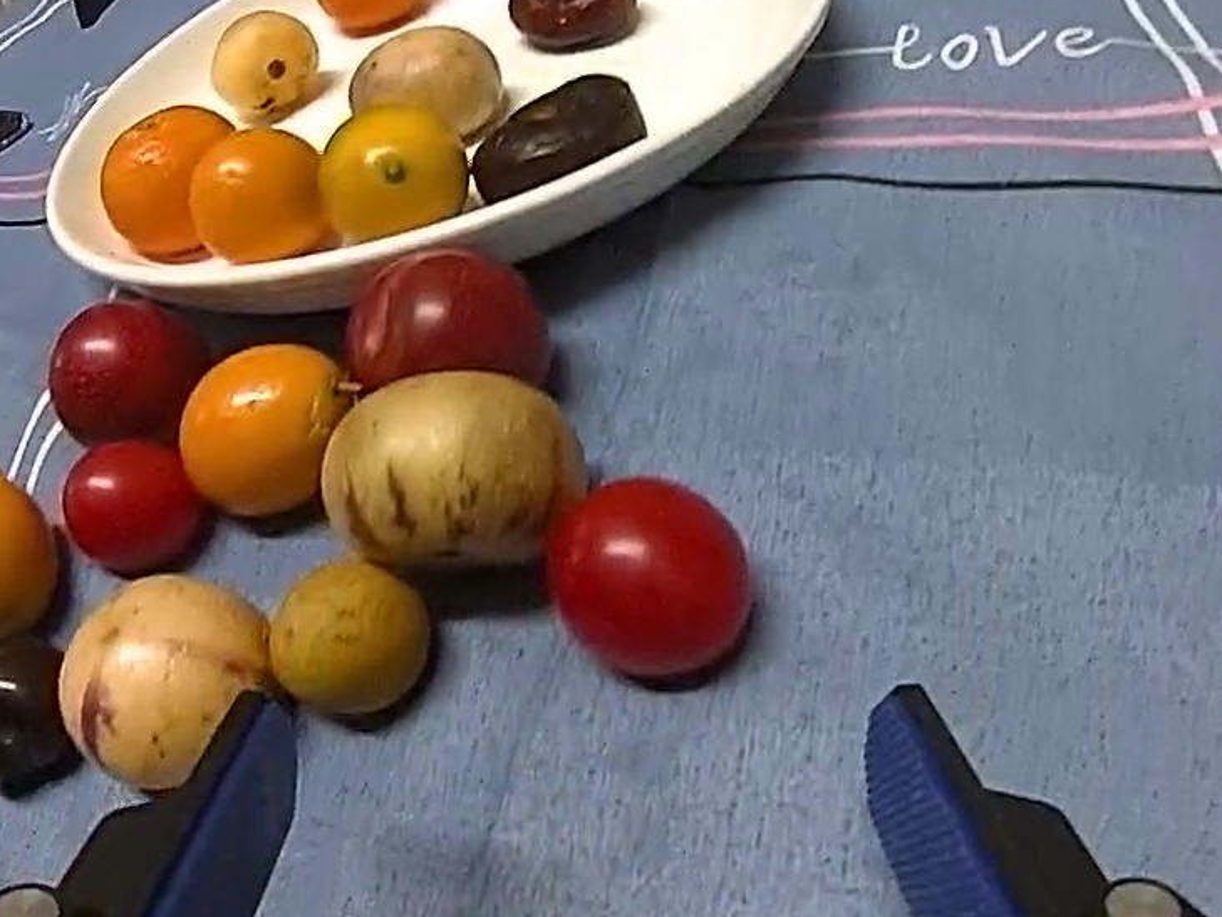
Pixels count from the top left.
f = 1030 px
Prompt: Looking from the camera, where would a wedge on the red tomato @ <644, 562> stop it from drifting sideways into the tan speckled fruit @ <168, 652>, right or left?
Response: Left

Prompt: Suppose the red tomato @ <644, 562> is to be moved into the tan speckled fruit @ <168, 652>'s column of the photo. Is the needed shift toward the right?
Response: No

